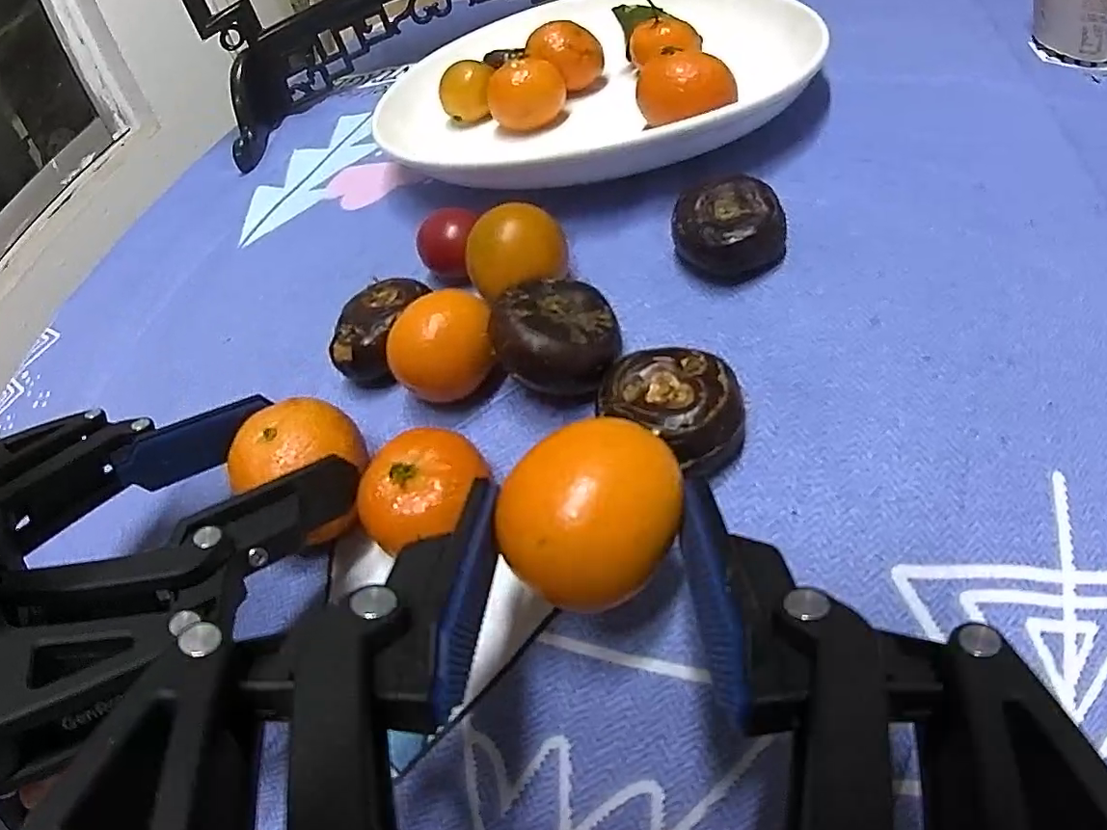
I need to know which is nearer the camera, the black carved stand at (x=306, y=56) or the white oval plate at (x=771, y=39).
Answer: white oval plate
How broad is the large orange at (x=589, y=509)? Answer in centimeters. Digits only.
Answer: 3.2
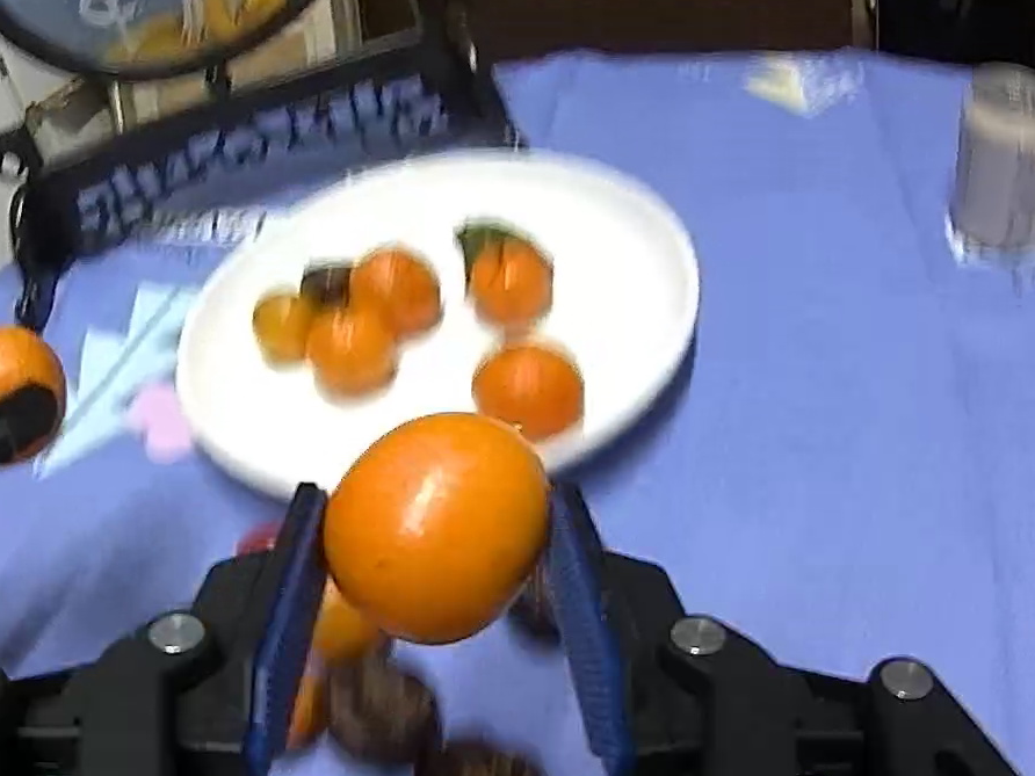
I need to know which is nearer the camera, the black carved stand at (x=398, y=92) or the large orange at (x=436, y=521).
Answer: large orange
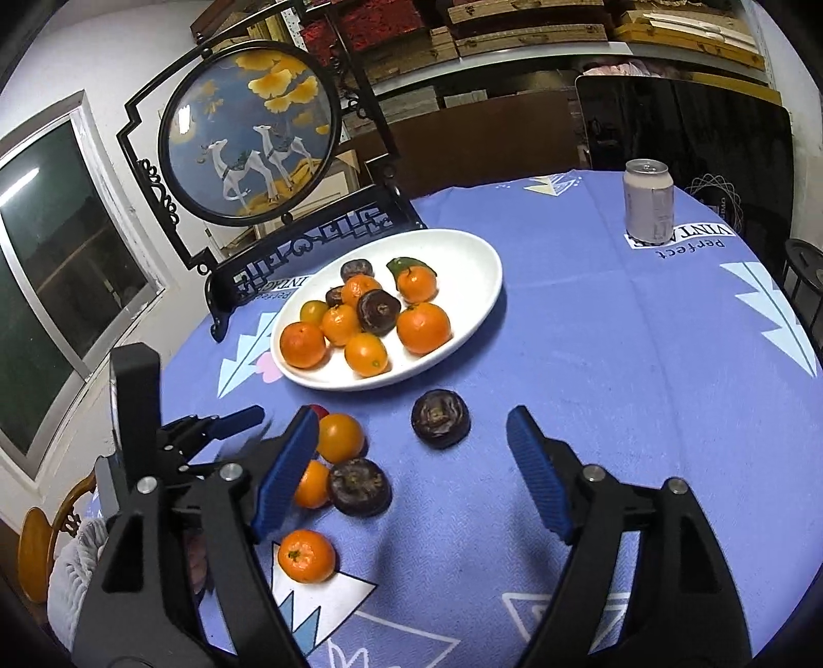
I need to know which is nearer the camera, the white oval plate at (x=467, y=265) or the dark brown fruit at (x=441, y=421).
Answer: dark brown fruit
